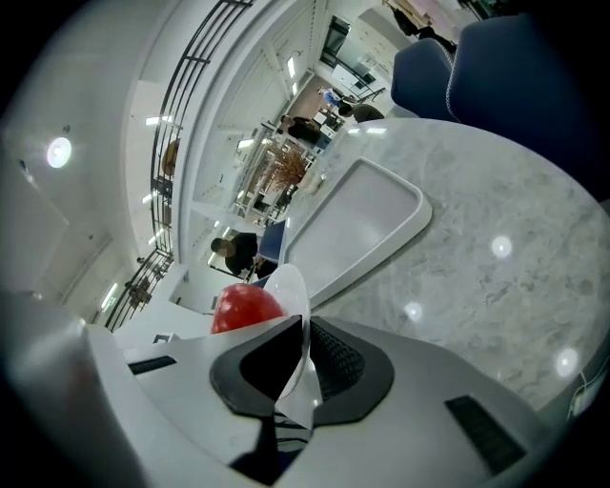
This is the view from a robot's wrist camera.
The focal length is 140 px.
How far is it from pixel column 174, row 228 over to pixel column 397, row 211, in centimeters? A rough figure will do. Reply in plain English.
Approximately 413 centimetres.
From this vantage point, how far off is pixel column 397, row 211, in centimeters? A rough figure will do. Reply in plain English.
About 18 centimetres from the camera.
Which is more close to camera, pixel column 240, row 220 or pixel column 353, row 178? Reply in plain English.
Pixel column 353, row 178 is nearer.
Compare the depth of pixel column 294, row 215 and pixel column 210, row 196. Which is farther? Reply in plain English.
I think pixel column 210, row 196.
Between pixel column 368, row 211 and pixel column 174, row 228, what's closest to the camera? Reply in plain English.
Pixel column 368, row 211 is the nearer one.
Say how far pixel column 240, row 220 is from pixel column 368, row 211. Answer in centimeters. A rough figure will do. Reply in plain English.
Around 307 centimetres.
